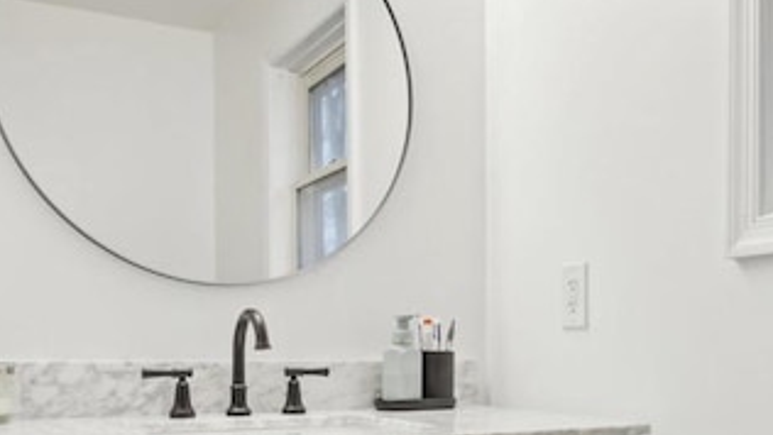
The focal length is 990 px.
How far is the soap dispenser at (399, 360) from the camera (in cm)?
194.6
